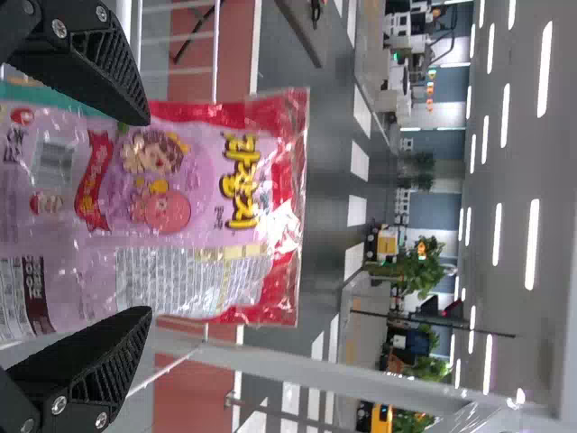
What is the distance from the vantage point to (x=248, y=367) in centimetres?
27.7

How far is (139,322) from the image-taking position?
0.442ft

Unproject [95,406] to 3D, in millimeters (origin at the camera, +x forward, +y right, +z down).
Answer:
(106, -59, 58)

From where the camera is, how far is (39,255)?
6.83 inches

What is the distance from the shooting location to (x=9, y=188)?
0.167m

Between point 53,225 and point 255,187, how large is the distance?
0.105 metres

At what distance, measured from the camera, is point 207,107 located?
0.218 m

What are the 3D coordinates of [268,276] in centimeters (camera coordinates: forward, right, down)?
(22.3, -1.5, 3.9)

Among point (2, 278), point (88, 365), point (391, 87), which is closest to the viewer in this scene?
point (88, 365)

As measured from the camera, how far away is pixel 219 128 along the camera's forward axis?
0.207m

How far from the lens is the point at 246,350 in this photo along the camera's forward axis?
28.4 centimetres

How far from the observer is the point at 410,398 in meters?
0.240

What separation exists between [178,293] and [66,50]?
132mm

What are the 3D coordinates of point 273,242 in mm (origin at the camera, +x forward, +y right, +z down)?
(215, -11, 17)

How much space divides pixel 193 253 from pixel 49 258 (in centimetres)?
7.0

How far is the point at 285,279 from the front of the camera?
22.7 cm

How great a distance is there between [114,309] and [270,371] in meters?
0.133

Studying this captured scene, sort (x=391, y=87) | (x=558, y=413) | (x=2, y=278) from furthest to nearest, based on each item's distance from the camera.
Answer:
(x=391, y=87)
(x=558, y=413)
(x=2, y=278)

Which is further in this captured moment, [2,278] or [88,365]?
[2,278]

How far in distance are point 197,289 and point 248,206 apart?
0.055 metres

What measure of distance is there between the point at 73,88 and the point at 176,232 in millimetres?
85

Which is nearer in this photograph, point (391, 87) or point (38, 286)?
point (38, 286)

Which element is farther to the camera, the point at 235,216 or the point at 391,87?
the point at 391,87
